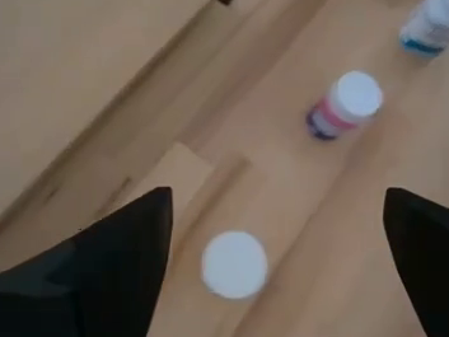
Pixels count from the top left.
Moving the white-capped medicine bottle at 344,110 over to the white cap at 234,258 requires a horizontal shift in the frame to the left.
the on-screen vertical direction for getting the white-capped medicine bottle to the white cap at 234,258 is down
